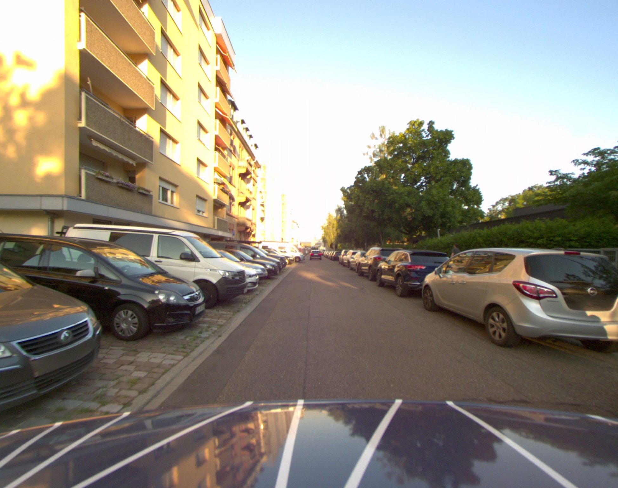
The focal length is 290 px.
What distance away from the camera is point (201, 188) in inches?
860

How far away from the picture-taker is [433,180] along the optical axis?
2447 centimetres

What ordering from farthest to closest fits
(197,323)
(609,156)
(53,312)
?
(609,156)
(197,323)
(53,312)

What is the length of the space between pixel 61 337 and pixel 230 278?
4548mm

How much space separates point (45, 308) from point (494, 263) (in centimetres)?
663

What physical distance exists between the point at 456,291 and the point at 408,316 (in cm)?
167

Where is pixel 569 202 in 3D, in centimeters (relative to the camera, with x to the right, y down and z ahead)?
(1089, -172, 1256)

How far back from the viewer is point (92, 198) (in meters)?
10.6

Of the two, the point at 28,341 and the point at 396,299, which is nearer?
the point at 28,341

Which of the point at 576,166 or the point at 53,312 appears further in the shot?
the point at 576,166

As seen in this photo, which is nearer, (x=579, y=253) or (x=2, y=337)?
(x=2, y=337)

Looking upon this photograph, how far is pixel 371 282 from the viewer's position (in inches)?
556

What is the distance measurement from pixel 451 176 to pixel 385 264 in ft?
51.7

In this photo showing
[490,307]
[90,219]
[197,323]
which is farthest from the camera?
[90,219]

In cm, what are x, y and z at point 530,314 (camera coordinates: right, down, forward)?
(306, 99, 408)

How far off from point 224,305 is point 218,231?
643 inches

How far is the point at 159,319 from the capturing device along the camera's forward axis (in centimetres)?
461

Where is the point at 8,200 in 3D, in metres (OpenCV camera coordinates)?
(-9.59, -1.38, 8.98)

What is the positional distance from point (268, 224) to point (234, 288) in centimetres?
3877

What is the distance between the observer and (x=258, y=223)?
45100 millimetres

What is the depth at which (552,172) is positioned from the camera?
518 inches

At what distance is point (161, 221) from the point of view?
1483cm

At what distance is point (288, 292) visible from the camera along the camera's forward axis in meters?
11.5
